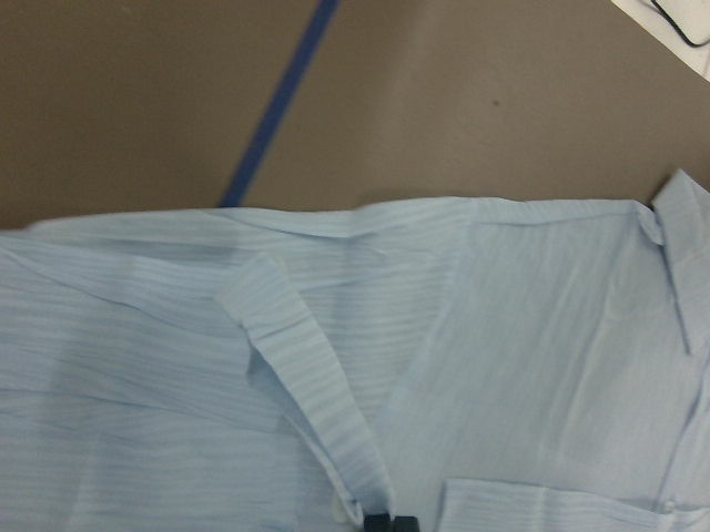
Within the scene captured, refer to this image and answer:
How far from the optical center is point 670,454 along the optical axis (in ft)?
1.323

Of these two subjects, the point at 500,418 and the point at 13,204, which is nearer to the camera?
the point at 13,204

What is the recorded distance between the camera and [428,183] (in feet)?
1.022

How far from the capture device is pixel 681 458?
1.340 ft

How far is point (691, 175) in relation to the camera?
41.3 cm

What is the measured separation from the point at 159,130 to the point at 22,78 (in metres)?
0.059

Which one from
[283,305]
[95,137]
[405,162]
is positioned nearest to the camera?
[283,305]

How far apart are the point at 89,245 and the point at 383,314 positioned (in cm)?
15.6

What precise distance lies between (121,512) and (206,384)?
0.068 metres

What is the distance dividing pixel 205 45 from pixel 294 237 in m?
0.105

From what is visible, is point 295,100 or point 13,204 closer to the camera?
point 13,204

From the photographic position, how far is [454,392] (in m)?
0.319

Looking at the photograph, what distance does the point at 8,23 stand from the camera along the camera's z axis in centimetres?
22.2

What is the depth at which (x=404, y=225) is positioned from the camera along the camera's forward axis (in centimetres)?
30.5

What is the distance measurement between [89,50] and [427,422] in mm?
265

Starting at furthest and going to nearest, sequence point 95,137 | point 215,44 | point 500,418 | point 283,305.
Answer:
point 500,418 > point 215,44 > point 95,137 > point 283,305

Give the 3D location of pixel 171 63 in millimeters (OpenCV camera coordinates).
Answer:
(-90, -100, 251)

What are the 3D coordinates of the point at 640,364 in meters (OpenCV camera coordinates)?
(0.216, 0.072, 0.390)

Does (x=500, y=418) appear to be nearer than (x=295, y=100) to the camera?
No

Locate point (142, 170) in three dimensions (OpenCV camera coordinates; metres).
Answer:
(-0.101, -0.047, 0.245)

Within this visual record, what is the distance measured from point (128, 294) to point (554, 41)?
315 mm

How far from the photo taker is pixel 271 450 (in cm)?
26.7

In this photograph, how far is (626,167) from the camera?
38.2 centimetres
